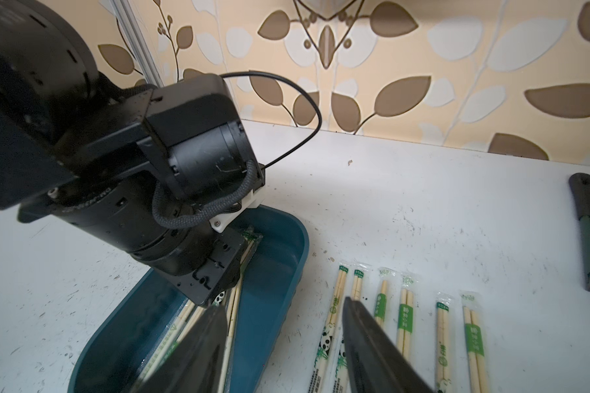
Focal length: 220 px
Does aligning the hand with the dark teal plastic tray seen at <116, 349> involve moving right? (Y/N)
N
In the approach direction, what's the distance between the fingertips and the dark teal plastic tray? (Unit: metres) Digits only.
0.077
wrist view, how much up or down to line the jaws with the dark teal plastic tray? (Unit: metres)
down: 0.158
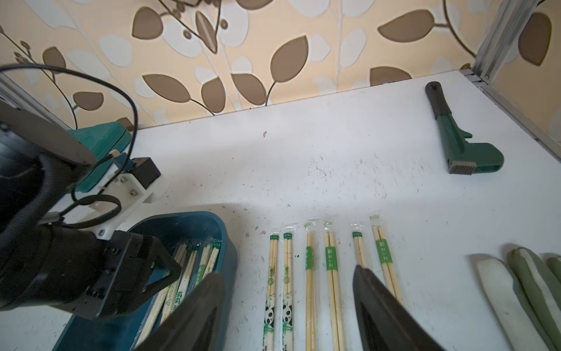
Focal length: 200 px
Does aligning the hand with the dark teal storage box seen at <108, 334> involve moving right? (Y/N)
N
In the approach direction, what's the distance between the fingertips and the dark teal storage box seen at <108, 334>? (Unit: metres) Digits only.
0.067
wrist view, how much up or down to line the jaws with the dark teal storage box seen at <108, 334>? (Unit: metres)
down: 0.184
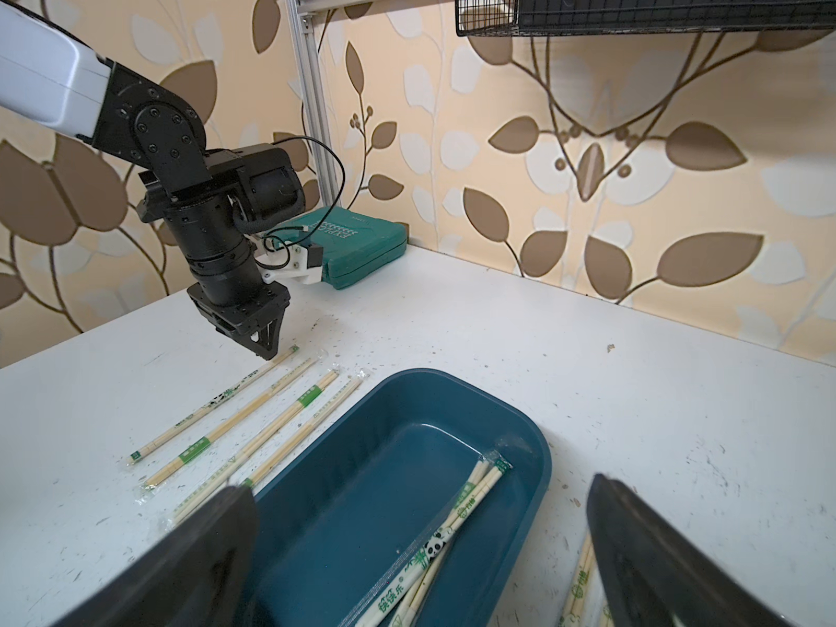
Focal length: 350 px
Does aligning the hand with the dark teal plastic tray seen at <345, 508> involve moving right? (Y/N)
N
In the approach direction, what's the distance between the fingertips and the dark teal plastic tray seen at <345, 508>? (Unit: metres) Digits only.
0.139
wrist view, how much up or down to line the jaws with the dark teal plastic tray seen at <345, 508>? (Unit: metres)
down: 0.196
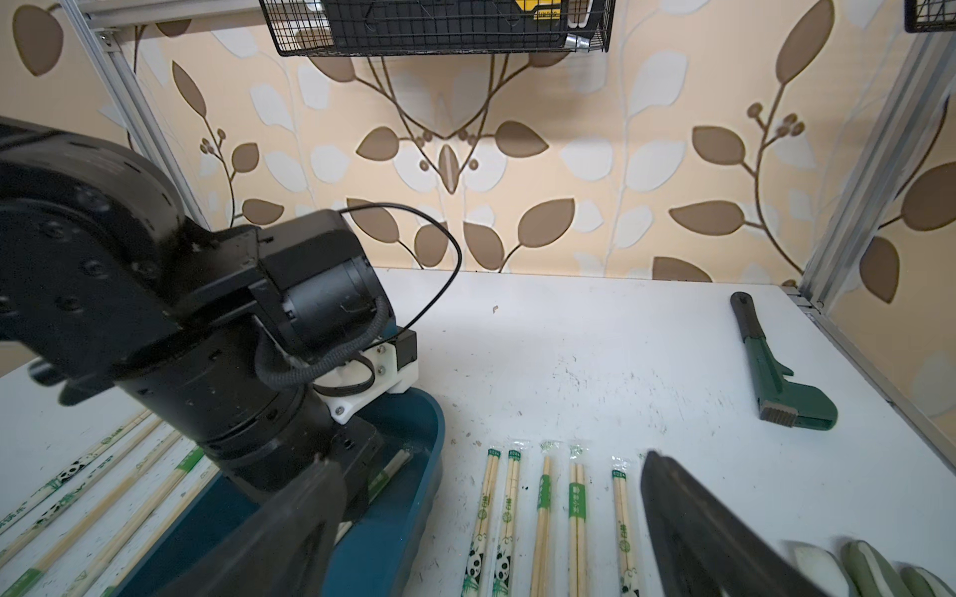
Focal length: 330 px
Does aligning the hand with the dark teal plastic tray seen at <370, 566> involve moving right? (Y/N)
N
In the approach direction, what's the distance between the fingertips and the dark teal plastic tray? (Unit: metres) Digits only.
0.080
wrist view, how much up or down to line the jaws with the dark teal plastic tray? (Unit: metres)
down: 0.205
